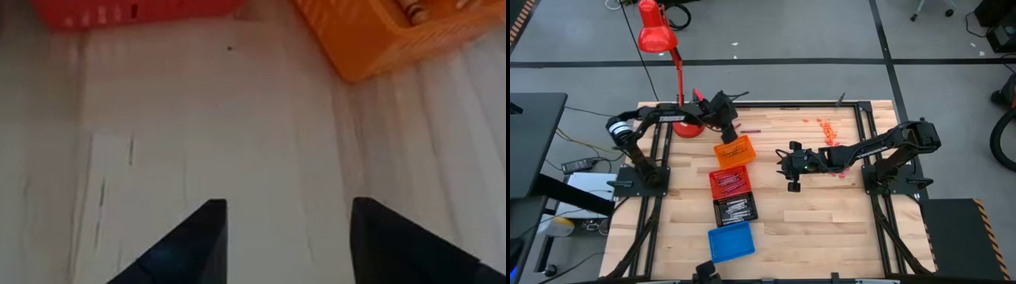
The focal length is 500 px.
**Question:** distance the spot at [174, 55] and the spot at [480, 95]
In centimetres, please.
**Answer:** Around 16.0 cm, point to point.

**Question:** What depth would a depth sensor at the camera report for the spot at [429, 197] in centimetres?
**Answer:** That's 22.9 cm.

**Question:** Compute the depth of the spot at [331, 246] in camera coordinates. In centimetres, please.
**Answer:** That's 20.8 cm.

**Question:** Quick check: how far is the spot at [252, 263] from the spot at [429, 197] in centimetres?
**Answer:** Estimated: 8.9 cm.

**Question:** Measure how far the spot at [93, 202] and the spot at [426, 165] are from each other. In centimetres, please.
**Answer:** ~15.0 cm

